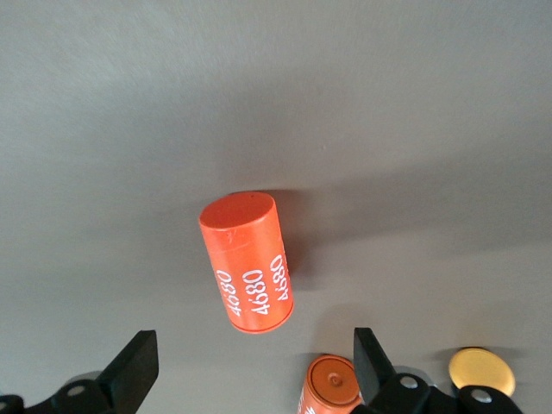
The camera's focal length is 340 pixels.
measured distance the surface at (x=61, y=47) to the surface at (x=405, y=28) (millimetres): 188
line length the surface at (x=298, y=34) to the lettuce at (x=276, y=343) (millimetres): Not found.
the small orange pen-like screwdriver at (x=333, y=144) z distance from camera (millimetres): Not in view.
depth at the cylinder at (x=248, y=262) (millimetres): 190
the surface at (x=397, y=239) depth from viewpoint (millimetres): 214
